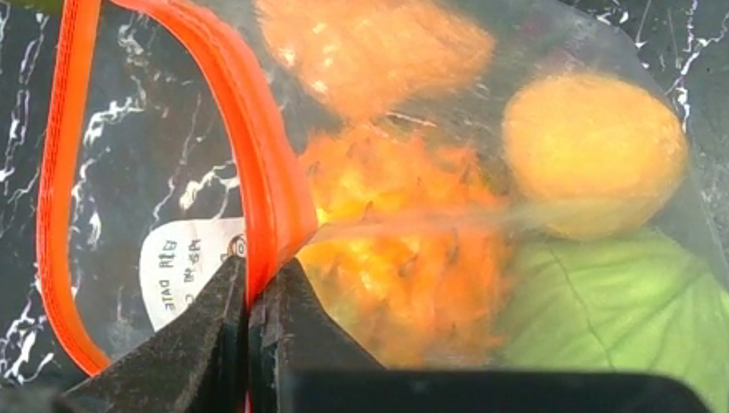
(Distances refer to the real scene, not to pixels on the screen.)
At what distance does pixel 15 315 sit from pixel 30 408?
564 millimetres

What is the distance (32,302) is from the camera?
0.527m

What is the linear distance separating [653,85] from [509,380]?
35.7 centimetres

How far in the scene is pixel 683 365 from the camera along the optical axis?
30.1cm

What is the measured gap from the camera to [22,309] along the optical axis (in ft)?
1.742

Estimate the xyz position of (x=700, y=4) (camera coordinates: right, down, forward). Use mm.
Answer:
(160, -97, 357)

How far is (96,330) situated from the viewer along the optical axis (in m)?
0.235

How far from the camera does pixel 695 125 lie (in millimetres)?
353

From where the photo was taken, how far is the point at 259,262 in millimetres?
135

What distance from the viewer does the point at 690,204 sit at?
0.344 meters

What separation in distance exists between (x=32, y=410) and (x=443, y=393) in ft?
0.068

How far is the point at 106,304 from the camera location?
238 millimetres

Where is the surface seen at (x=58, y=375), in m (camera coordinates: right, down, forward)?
(-0.224, 0.124, 0.509)

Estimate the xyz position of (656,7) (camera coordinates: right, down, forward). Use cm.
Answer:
(14.3, -9.8, 36.5)

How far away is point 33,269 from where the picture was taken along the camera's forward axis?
0.528m

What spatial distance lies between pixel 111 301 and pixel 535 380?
0.226 m
